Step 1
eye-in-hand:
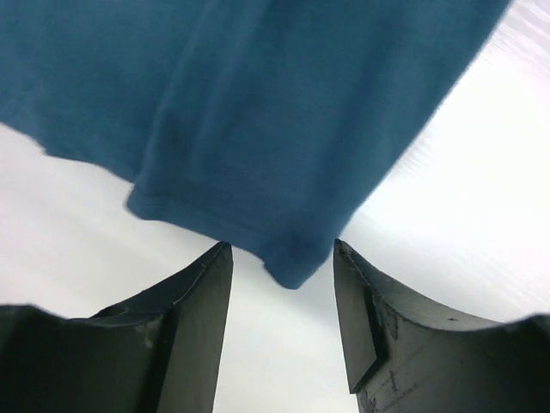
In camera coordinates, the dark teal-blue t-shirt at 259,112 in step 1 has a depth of 16 centimeters.
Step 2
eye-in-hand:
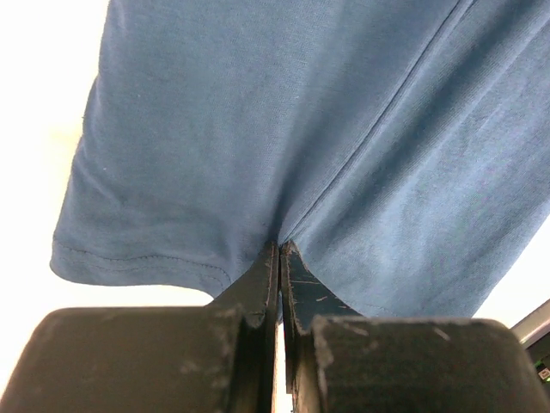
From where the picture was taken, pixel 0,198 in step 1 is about 23 centimeters away.
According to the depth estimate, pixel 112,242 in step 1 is 23 centimeters from the camera.
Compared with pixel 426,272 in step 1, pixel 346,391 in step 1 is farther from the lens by 7 centimeters.
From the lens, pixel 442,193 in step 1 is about 17 centimeters away.
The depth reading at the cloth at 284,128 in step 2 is 12 centimeters.
